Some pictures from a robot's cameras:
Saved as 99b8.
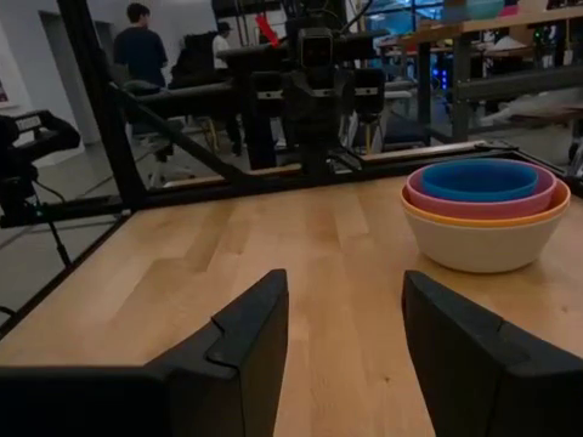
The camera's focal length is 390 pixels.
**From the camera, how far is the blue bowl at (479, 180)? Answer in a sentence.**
The depth is 49 centimeters.

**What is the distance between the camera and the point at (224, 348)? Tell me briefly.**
6 centimeters, roughly.

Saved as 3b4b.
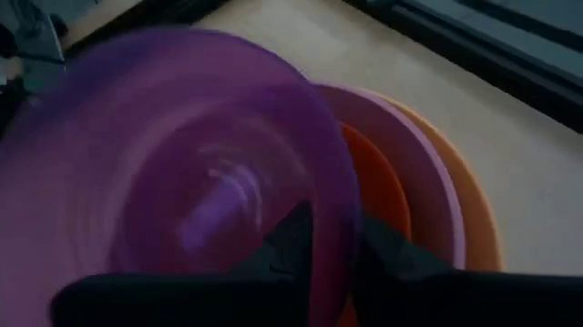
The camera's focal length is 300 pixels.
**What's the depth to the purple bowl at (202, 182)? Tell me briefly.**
Close to 14 centimeters.

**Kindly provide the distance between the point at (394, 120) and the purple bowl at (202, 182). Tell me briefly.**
Roughly 10 centimeters.

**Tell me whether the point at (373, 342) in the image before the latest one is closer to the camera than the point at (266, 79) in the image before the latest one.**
Yep.

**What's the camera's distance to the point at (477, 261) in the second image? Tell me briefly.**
Depth: 11 centimeters.

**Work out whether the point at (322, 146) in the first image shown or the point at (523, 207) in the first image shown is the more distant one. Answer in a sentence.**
It's the point at (322, 146) in the first image shown.

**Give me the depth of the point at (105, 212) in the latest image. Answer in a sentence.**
It's roughly 14 centimeters from the lens.

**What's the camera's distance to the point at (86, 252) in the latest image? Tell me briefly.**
Roughly 13 centimeters.

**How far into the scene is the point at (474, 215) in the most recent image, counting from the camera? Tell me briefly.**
12 centimeters.

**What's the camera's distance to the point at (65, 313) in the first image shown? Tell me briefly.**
Depth: 43 centimeters.

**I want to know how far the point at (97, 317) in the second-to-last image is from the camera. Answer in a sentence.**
The point at (97, 317) in the second-to-last image sits about 42 centimeters away.

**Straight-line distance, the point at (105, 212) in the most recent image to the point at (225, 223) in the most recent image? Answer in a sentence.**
They're about 6 centimeters apart.

